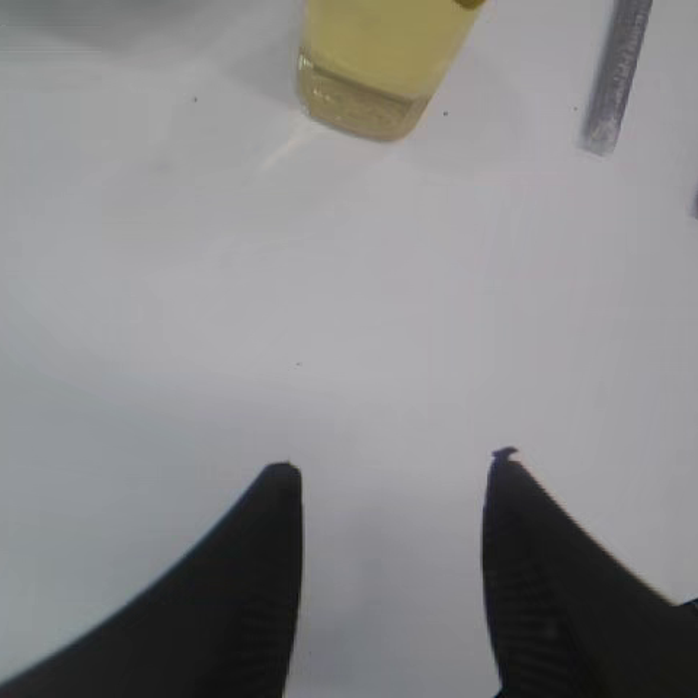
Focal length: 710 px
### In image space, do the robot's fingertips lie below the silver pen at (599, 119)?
Yes.

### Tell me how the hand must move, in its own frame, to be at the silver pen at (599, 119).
Move the gripper 10.3 cm to the right, 4.1 cm up and 26.4 cm forward.

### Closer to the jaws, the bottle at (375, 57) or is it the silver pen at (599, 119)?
The closer one is the bottle.

